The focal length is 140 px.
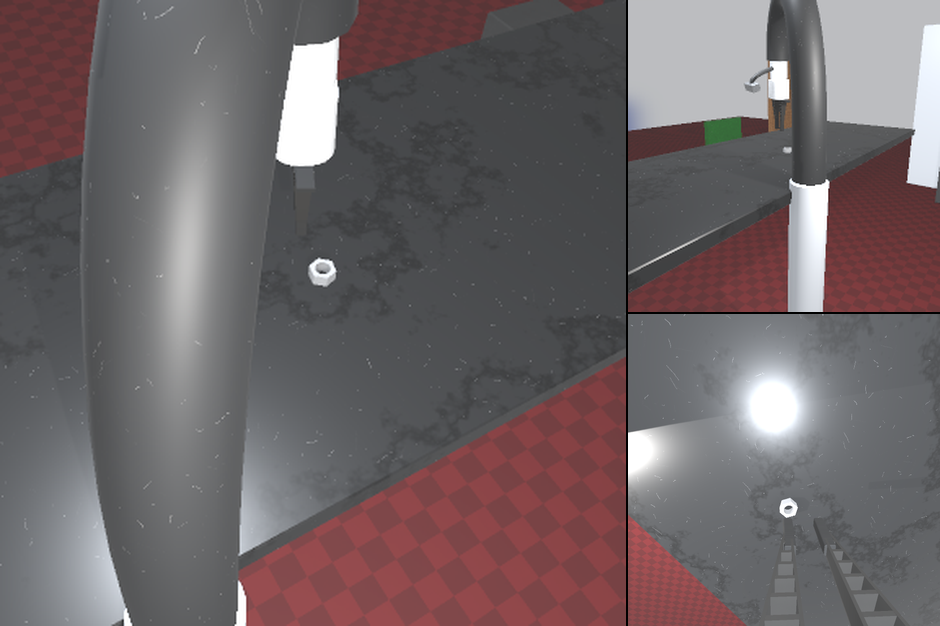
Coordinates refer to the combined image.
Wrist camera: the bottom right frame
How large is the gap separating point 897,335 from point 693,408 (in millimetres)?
273

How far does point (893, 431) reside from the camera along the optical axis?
8.47 inches

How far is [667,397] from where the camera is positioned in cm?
17.7

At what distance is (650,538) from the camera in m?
0.954

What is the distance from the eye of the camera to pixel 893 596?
0.347 meters

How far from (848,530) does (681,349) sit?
1.196 feet

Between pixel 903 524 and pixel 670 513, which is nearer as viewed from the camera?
pixel 670 513

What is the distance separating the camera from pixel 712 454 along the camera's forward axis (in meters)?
0.204

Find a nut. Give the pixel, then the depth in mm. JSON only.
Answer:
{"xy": [788, 511], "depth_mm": 238}

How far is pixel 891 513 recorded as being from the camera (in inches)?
10.43

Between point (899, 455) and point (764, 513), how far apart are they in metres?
0.241

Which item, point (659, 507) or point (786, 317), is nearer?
point (786, 317)

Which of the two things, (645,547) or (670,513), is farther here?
(645,547)

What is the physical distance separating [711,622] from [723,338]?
198.9cm

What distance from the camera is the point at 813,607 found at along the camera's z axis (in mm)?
335

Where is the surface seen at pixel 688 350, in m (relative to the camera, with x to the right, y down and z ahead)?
(-0.110, -0.138, 0.164)

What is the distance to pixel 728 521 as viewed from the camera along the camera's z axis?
0.241m

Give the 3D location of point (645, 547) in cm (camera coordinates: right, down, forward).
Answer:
(-95.3, 53.3, 97.4)
